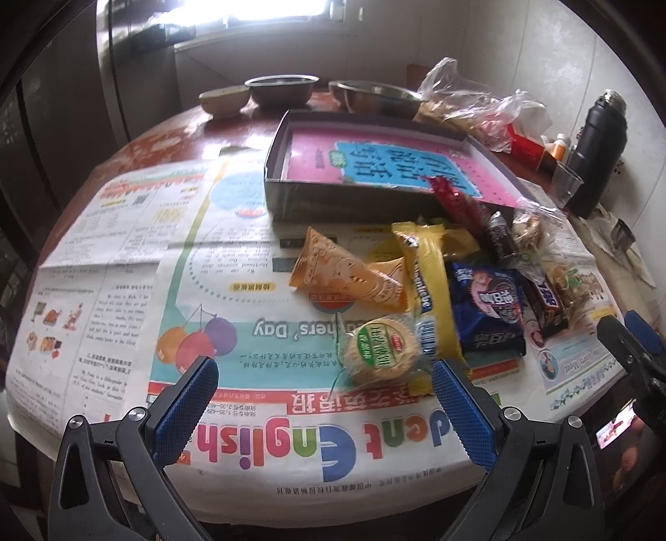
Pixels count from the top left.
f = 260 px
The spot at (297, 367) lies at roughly 13.8 cm from the camera.
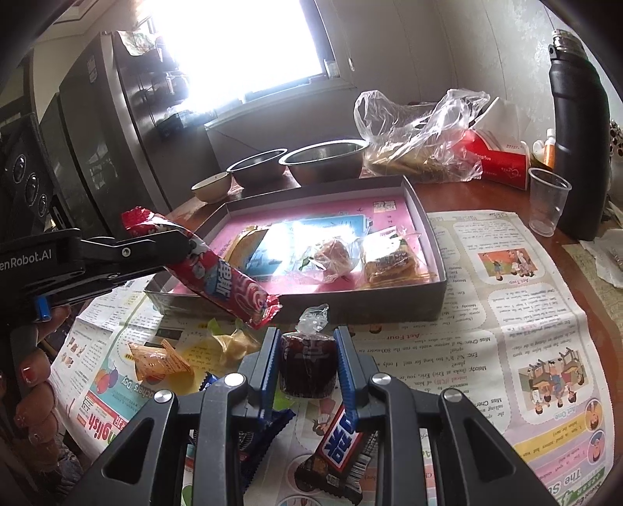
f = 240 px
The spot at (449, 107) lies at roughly 21.9 cm from the camera.
